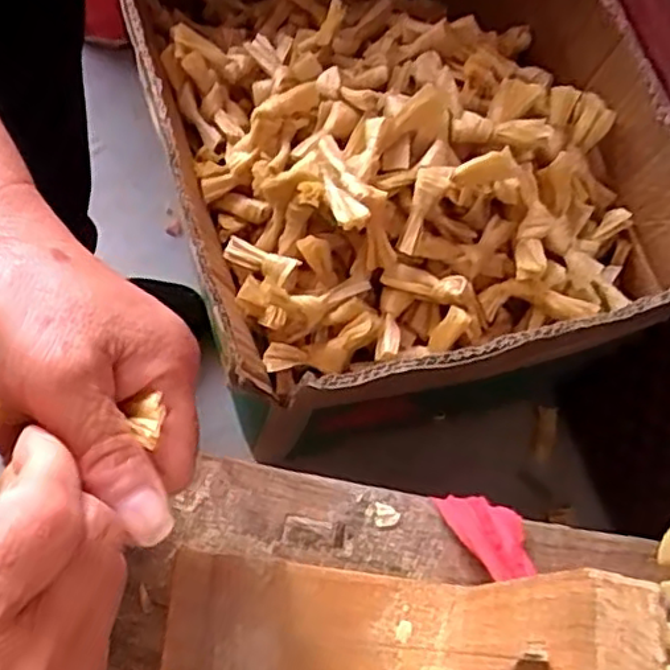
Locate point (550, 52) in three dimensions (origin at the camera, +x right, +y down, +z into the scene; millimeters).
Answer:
(152, -209, 625)

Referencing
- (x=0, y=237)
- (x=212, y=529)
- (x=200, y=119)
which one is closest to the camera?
(x=0, y=237)

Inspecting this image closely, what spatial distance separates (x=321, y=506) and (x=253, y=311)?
0.631 feet

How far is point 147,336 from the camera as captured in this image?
0.743 ft

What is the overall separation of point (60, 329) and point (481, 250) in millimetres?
337

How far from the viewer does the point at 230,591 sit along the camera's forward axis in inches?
10.76

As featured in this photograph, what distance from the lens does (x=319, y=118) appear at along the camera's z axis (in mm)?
523

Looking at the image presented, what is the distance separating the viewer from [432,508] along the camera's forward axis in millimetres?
333

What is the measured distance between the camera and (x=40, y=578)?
17.3 cm

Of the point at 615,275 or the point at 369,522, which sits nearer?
the point at 369,522

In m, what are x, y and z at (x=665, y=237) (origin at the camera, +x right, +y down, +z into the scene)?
(0.205, -0.061, 0.549)

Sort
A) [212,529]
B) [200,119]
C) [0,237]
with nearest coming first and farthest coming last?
1. [0,237]
2. [212,529]
3. [200,119]

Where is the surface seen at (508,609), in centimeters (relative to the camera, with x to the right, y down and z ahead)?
(5.3, 8.9, 25.5)

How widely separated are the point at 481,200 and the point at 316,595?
0.994 ft

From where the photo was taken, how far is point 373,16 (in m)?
0.625

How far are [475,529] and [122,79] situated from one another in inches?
25.03

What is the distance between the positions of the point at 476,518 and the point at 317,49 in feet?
1.143

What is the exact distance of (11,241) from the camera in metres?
0.222

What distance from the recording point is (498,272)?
20.69 inches

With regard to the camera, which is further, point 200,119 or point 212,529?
point 200,119

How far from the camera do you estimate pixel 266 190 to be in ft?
1.567

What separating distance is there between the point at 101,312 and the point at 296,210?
27.6 centimetres

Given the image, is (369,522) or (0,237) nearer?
(0,237)
